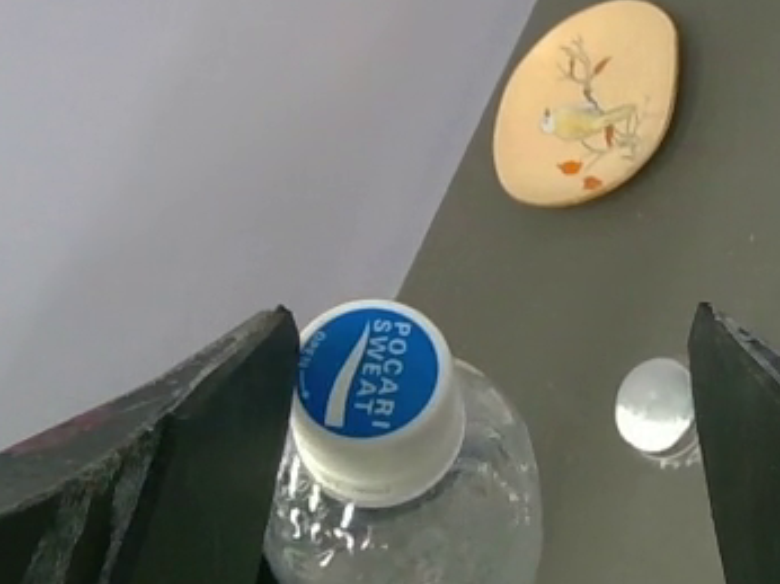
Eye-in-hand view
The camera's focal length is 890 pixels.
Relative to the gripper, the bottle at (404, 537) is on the left.
